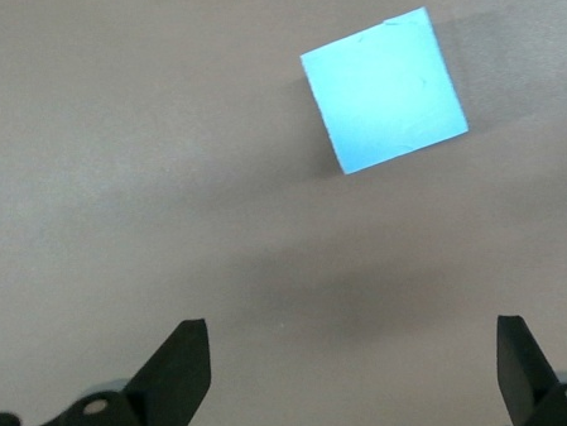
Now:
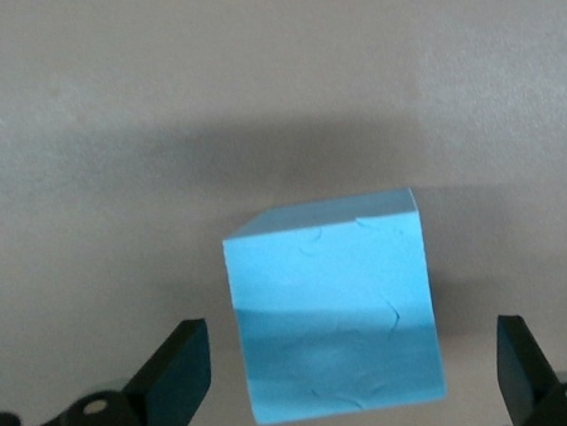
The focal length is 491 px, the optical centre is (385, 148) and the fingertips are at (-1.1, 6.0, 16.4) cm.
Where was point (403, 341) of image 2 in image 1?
[431, 96]
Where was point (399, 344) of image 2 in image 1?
[429, 100]
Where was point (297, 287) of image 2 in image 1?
[355, 76]
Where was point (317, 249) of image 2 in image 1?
[362, 47]
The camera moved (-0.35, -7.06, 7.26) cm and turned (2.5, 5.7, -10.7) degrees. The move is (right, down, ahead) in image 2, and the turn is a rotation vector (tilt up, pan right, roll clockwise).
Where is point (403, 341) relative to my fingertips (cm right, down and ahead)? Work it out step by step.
Same point in image 1: (431, 96)
Lens distortion: small
Without the rotation = (431, 96) rotated by (-2.5, -5.7, 10.7) degrees = (389, 123)
Shift in y = 123 - 341 = -218 px
Pixels from centre = 123 - 148 = -25 px
Depth = (focal length * move down - pixels from centre * move ahead) / shift = (491 * (-7.06) - (-25) * 7.26) / (-218) = (-3466.46 - (-181.5)) / (-218) = -3284.96 / (-218) = 15.1 cm
Right of the camera = (x - centre x) * depth / focal length = (403 - 385) * 15.1 / 491 = 0.6 cm
Down from the camera = (y - centre y) * depth / focal length = (341 - 148) * 15.1 / 491 = 5.9 cm
From the fingertips = (right, down, depth) - fingertips = (0.6, 5.9, 15.1) - (-1.1, 6.0, 16.4) = (1.7, -0.1, -1.3) cm
If I closed now, would that point be between the fingertips? yes
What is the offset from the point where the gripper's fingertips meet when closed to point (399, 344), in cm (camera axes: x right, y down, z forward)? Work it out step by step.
Same point in image 1: (429, 100)
Lens distortion: small
Without the rotation = (429, 100) rotated by (-2.5, -5.7, 10.7) degrees = (386, 126)
Shift in y = 126 - 344 = -218 px
Pixels from centre = 126 - 148 = -22 px
Depth = (focal length * move down - pixels from centre * move ahead) / shift = (491 * (-7.06) - (-22) * 7.26) / (-218) = (-3466.46 - (-159.72)) / (-218) = -3306.74 / (-218) = 15.2 cm
Right of the camera = (x - centre x) * depth / focal length = (399 - 385) * 15.2 / 491 = 0.4 cm
Down from the camera = (y - centre y) * depth / focal length = (344 - 148) * 15.2 / 491 = 6.1 cm
From the fingertips = (right, down, depth) - fingertips = (0.4, 6.1, 15.2) - (-1.1, 6.0, 16.4) = (1.5, 0.1, -1.2) cm
If I closed now, would that point be between the fingertips? yes
